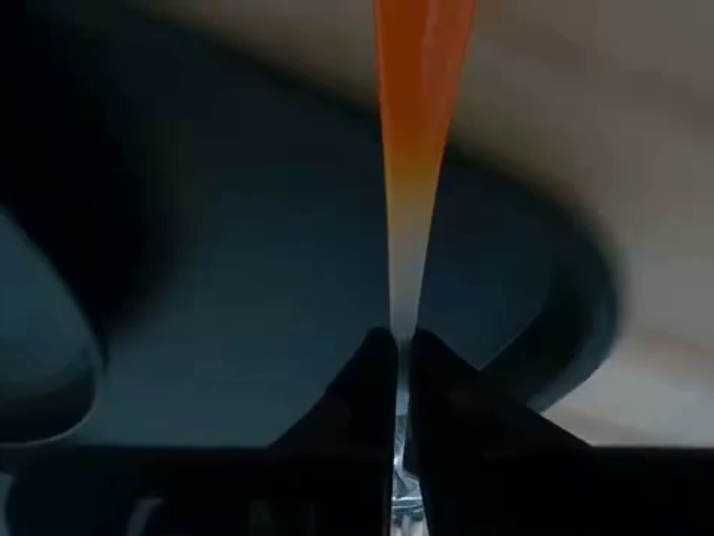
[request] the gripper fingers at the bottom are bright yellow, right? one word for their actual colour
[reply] Black
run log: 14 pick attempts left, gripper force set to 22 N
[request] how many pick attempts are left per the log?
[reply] There are 14 pick attempts left.
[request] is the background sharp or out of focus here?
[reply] The background is blurry and out of focus.
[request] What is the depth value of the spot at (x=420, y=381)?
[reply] Roughly 82 mm.
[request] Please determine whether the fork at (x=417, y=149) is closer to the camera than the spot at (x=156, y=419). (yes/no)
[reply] yes
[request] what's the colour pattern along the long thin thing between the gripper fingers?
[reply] orange fading to whitish
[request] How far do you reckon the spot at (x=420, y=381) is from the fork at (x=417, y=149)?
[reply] It's about 41 mm.
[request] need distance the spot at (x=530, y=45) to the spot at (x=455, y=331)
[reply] About 107 mm apart.
